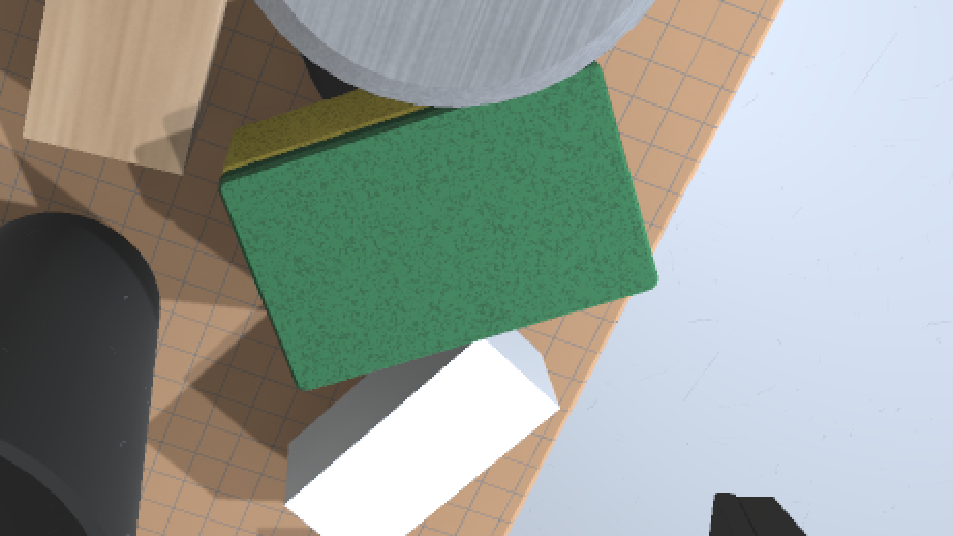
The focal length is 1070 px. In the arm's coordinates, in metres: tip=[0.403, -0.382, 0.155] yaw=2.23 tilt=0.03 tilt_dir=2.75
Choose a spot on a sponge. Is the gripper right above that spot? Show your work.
Sponge: pixel (433, 222)
Going straight down, the gripper lands at: (312, 77)
Gap right in the picture ~ 0.029 m
Gap up in the picture ~ -0.024 m
Picture right, in the arm's axes = (cos(yaw), sin(yaw)) = (cos(2.23), sin(2.23)) = (-0.612, 0.790)
Picture up, in the arm's axes = (-sin(yaw), cos(yaw)) = (-0.790, -0.612)
Move = gap right * picture right + gap up * picture up = 0.029 * (-0.612, 0.790) + (-0.024) * (-0.790, -0.612) = (0.001, 0.038) m
Goal = tip + move = (0.403, -0.382) + (0.001, 0.038) = (0.404, -0.344) m
Length of the move = sqrt(0.001**2 + 0.038**2) = 0.038 m
Lined up (within 0.02 m)? 0.038 >= 0.02, so no
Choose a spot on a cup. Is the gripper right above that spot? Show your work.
Cup: pixel (5, 383)
Going straight down, the gripper lands at: (312, 77)
Gap right in the picture ~ -0.054 m
Gap up in the picture ~ -0.030 m
Picture right, in the arm's axes = (cos(yaw), sin(yaw)) = (cos(2.23), sin(2.23)) = (-0.612, 0.790)
Picture up, in the arm's axes = (-sin(yaw), cos(yaw)) = (-0.790, -0.612)
Move = gap right * picture right + gap up * picture up = -0.054 * (-0.612, 0.790) + (-0.030) * (-0.790, -0.612) = (0.057, -0.024) m
Goal = tip + move = (0.403, -0.382) + (0.057, -0.024) = (0.460, -0.406) m
Length of the move = sqrt(0.057**2 + (-0.024)**2) = 0.062 m
Lined up (within 0.02 m)? 0.062 >= 0.02, so no
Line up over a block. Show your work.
Block: pixel (129, 27)
Going straight down, the gripper lands at: (312, 77)
Gap right in the picture ~ -0.041 m
Gap up in the picture ~ 0.019 m
Picture right, in the arm's axes = (cos(yaw), sin(yaw)) = (cos(2.23), sin(2.23)) = (-0.612, 0.790)
Picture up, in the arm's axes = (-sin(yaw), cos(yaw)) = (-0.790, -0.612)
Move = gap right * picture right + gap up * picture up = -0.041 * (-0.612, 0.790) + 0.019 * (-0.790, -0.612) = (0.010, -0.044) m
Goal = tip + move = (0.403, -0.382) + (0.010, -0.044) = (0.413, -0.426) m
Length of the move = sqrt(0.010**2 + (-0.044)**2) = 0.045 m
Lined up already (within 0.02 m)? 0.045 >= 0.02, so no
